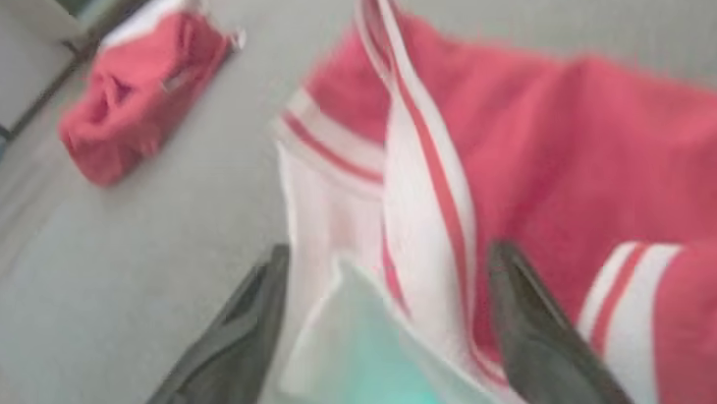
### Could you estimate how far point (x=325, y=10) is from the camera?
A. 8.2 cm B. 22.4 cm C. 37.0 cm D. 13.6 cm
C

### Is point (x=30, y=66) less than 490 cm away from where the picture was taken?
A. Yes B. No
A

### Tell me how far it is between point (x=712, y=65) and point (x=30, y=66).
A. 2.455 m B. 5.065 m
A

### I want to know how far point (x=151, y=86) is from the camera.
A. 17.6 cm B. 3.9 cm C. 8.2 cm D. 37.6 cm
D

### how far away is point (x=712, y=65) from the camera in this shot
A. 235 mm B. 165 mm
B

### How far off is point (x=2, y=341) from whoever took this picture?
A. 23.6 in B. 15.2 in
B

